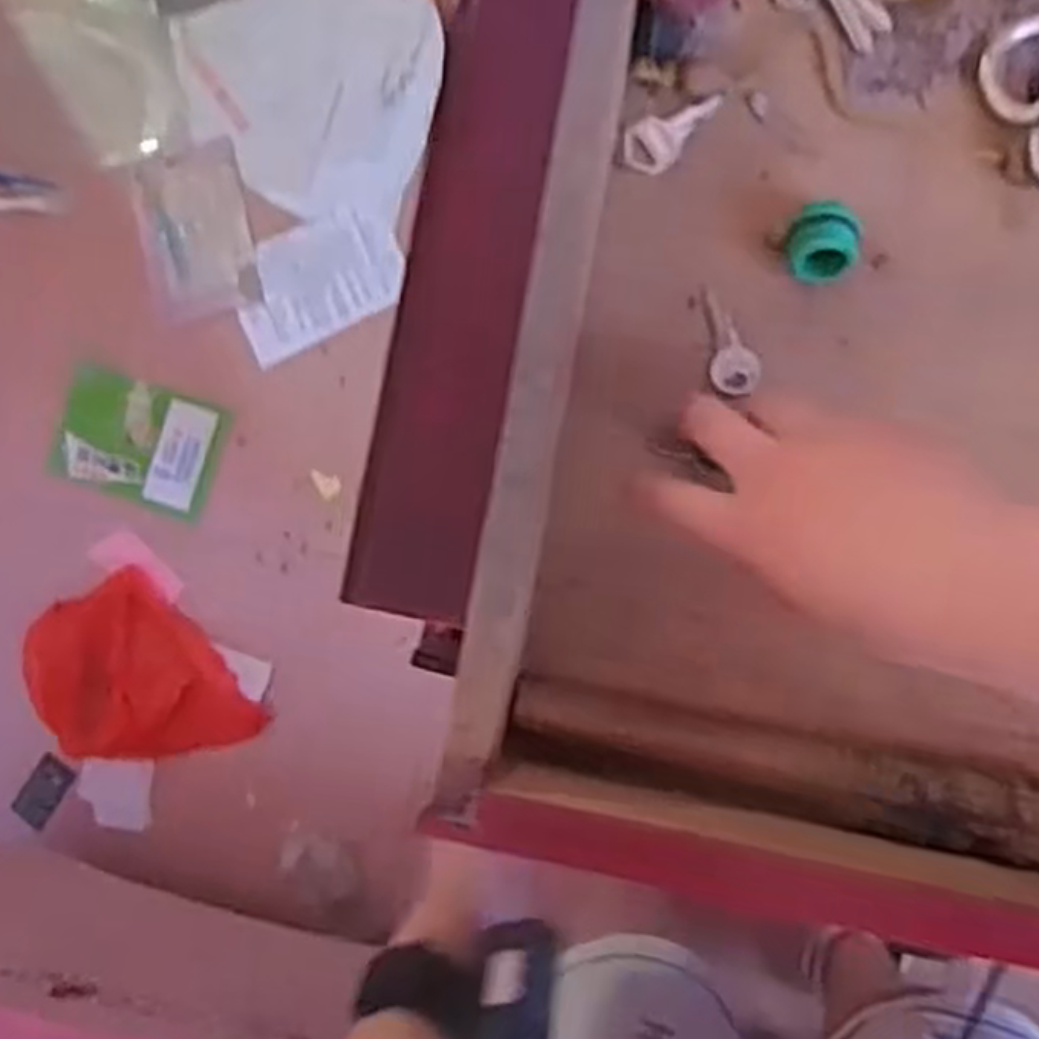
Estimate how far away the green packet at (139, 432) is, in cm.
157.6
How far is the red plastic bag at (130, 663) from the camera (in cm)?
155.7
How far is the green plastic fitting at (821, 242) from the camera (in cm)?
49.7
